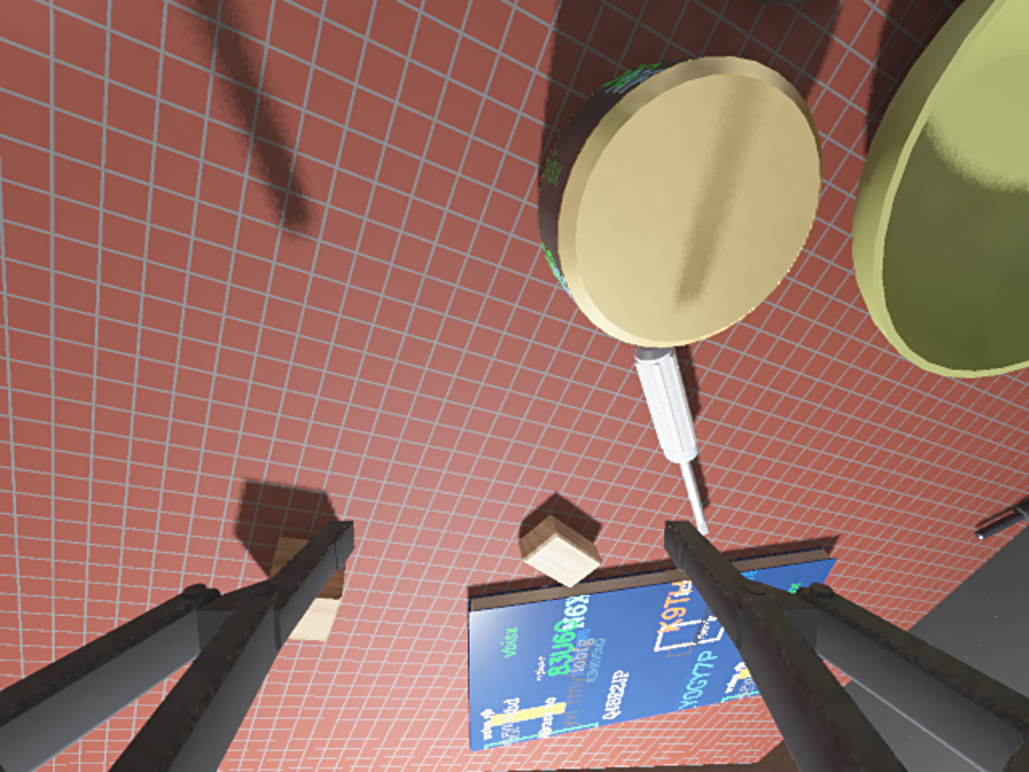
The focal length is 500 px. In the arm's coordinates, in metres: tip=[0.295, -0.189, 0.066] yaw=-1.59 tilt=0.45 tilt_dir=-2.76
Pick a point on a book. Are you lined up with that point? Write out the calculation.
Book: pixel (608, 650)
Spot straight below the gripper: (482, 418)
Offset right in the picture ≈ 0.072 m
Offset up in the picture ≈ -0.178 m
Picture right, in the arm's axes = (cos(yaw), sin(yaw)) = (cos(-1.59), sin(-1.59)) = (-0.019, -1.000)
Picture up, in the arm's axes = (-sin(yaw), cos(yaw)) = (1.000, -0.019)
Move = offset right × picture right + offset up × picture up = 0.072 × (-0.019, -1.000) + (-0.178) × (1.000, -0.019) = (-0.179, -0.069) m
New position = tip + move = (0.295, -0.189) + (-0.179, -0.069) = (0.116, -0.258) m
Distance to move = √((-0.179)² + (-0.069)²) = 0.192 m
Lined up (within 0.02 m)? 0.192 ≥ 0.02, so no
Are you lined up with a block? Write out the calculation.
Block: pixel (560, 552)
Spot straight below the gripper: (482, 418)
Offset right in the picture ≈ 0.034 m
Offset up in the picture ≈ -0.075 m
Picture right, in the arm's axes = (cos(yaw), sin(yaw)) = (cos(-1.59), sin(-1.59)) = (-0.019, -1.000)
Picture up, in the arm's axes = (-sin(yaw), cos(yaw)) = (1.000, -0.019)
Move = offset right × picture right + offset up × picture up = 0.034 × (-0.019, -1.000) + (-0.075) × (1.000, -0.019) = (-0.076, -0.033) m
New position = tip + move = (0.295, -0.189) + (-0.076, -0.033) = (0.219, -0.222) m
Distance to move = √((-0.076)² + (-0.033)²) = 0.083 m
Lined up (within 0.02 m)? 0.083 ≥ 0.02, so no
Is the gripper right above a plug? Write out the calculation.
Plug: pixel (1004, 521)
Spot straight below the gripper: (482, 418)
Offset right in the picture ≈ 0.340 m
Offset up in the picture ≈ -0.121 m
Picture right, in the arm's axes = (cos(yaw), sin(yaw)) = (cos(-1.59), sin(-1.59)) = (-0.019, -1.000)
Picture up, in the arm's axes = (-sin(yaw), cos(yaw)) = (1.000, -0.019)
Move = offset right × picture right + offset up × picture up = 0.340 × (-0.019, -1.000) + (-0.121) × (1.000, -0.019) = (-0.127, -0.338) m
New position = tip + move = (0.295, -0.189) + (-0.127, -0.338) = (0.168, -0.527) m
Distance to move = √((-0.127)² + (-0.338)²) = 0.361 m
Lined up (within 0.02 m)? 0.361 ≥ 0.02, so no
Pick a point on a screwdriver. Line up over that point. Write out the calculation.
Screwdriver: pixel (671, 415)
Spot straight below the gripper: (482, 418)
Offset right in the picture ≈ 0.078 m
Offset up in the picture ≈ 0.002 m
Picture right, in the arm's axes = (cos(yaw), sin(yaw)) = (cos(-1.59), sin(-1.59)) = (-0.019, -1.000)
Picture up, in the arm's axes = (-sin(yaw), cos(yaw)) = (1.000, -0.019)
Move = offset right × picture right + offset up × picture up = 0.078 × (-0.019, -1.000) + 0.002 × (1.000, -0.019) = (0.001, -0.078) m
New position = tip + move = (0.295, -0.189) + (0.001, -0.078) = (0.296, -0.267) m
Distance to move = √(0.001² + (-0.078)²) = 0.078 m
Already lined up (within 0.02 m)? 0.078 ≥ 0.02, so no
